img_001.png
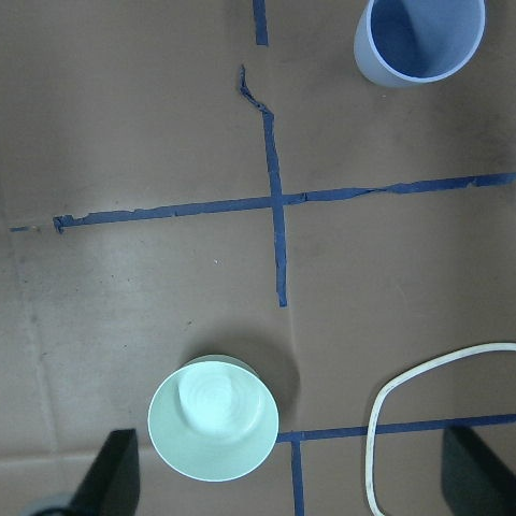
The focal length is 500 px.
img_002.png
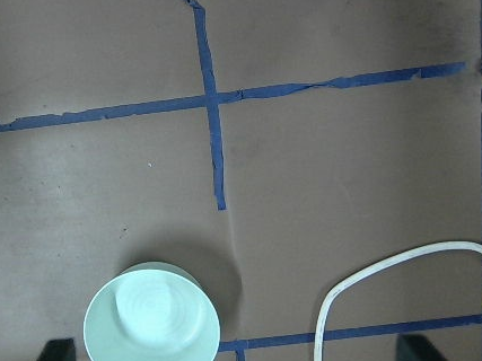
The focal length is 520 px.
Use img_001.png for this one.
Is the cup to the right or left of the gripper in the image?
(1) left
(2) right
2
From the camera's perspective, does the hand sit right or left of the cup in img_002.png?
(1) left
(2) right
2
